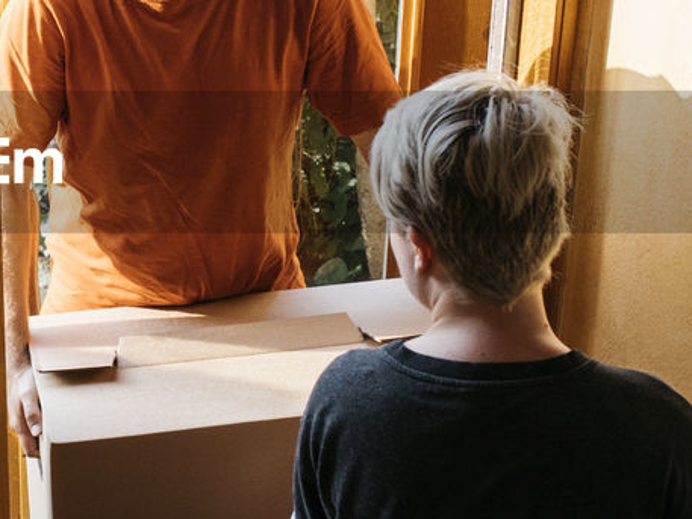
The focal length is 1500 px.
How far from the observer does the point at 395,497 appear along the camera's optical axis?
5.06ft

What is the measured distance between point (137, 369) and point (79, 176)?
0.47 m

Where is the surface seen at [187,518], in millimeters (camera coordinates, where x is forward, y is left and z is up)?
(2097, 221, -358)

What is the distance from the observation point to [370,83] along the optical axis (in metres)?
2.52

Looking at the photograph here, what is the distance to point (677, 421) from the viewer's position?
5.05 ft

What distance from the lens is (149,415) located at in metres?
2.04

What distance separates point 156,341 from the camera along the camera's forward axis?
2.21 m

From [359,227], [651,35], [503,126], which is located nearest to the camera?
[503,126]

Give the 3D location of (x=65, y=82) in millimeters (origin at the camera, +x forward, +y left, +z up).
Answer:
(2403, 453, 287)

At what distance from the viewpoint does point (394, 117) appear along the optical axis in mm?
1596

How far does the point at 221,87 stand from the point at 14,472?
839mm

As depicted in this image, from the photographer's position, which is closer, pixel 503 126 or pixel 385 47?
pixel 503 126

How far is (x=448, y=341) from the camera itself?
1561 millimetres

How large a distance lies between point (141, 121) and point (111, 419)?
0.61 meters

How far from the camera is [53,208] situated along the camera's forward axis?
8.87 ft

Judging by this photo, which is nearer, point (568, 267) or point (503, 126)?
point (503, 126)

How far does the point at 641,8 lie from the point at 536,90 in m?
0.97

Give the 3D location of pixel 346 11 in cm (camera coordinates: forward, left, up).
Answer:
(249, 0, 41)

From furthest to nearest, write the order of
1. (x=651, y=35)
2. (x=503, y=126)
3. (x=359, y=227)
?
(x=359, y=227), (x=651, y=35), (x=503, y=126)

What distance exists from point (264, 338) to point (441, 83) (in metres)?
0.76

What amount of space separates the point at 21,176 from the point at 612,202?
1.01 m

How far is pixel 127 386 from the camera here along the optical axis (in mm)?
2107
